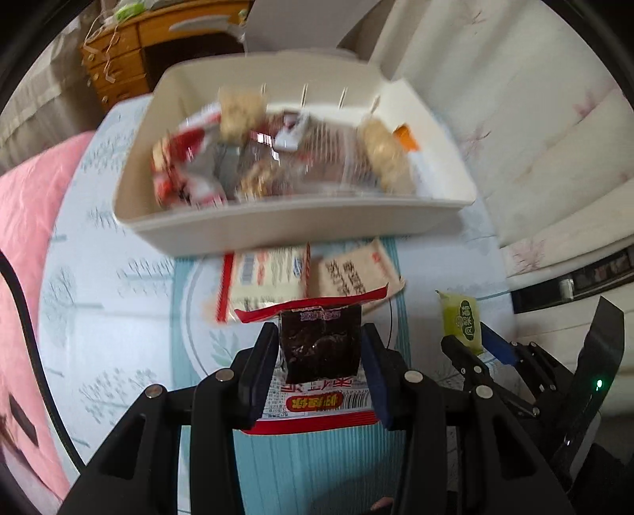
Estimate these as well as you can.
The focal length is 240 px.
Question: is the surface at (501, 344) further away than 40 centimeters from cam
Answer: nope

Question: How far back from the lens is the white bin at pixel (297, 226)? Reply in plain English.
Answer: About 18.8 centimeters.

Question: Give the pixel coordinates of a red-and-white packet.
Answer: (265, 277)

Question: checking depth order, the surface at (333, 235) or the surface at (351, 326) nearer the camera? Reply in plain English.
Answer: It looks like the surface at (351, 326) is nearer.

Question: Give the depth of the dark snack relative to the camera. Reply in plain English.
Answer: Approximately 11.0 centimeters.

